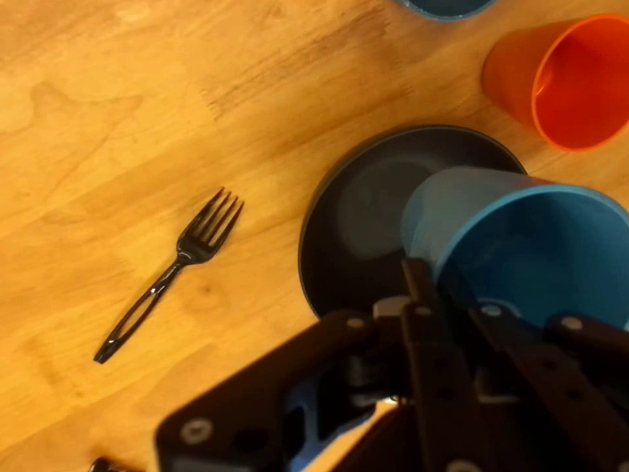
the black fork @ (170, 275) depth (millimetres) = 372
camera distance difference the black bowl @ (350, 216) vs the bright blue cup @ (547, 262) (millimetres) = 159
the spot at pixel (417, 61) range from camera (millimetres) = 337
